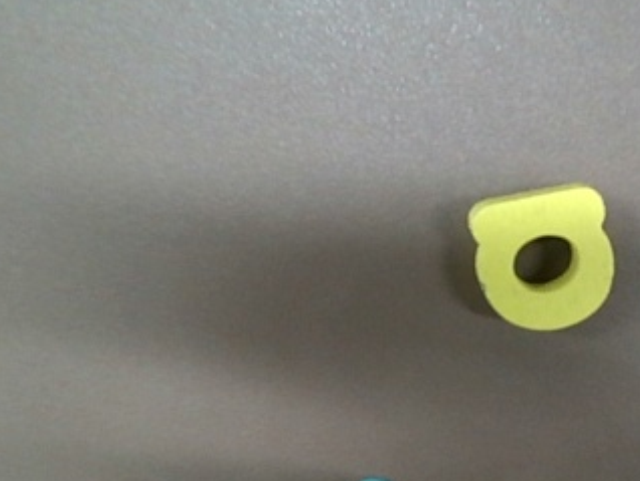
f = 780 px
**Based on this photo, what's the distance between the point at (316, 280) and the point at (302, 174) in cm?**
2.0

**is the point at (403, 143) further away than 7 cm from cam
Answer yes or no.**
yes

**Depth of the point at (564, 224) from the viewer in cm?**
13.7

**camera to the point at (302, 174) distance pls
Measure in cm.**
14.8

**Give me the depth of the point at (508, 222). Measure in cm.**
13.8

